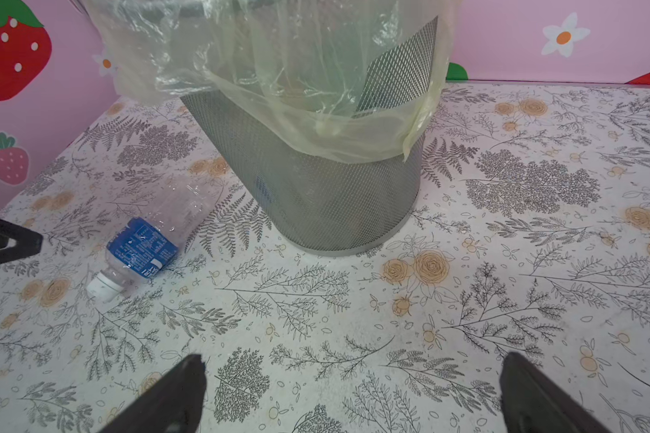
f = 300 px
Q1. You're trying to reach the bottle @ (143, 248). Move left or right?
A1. I'd say left.

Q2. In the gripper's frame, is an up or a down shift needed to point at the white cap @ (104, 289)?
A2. Go down.

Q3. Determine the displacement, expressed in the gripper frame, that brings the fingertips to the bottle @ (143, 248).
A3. The gripper should go 24.8 cm left, 12.5 cm down and 24.1 cm forward.

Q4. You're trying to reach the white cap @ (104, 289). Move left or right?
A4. I'd say left.

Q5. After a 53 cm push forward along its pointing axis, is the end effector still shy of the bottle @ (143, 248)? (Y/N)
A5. N

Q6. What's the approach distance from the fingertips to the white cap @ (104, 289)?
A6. 23.9 cm in the pointing direction.

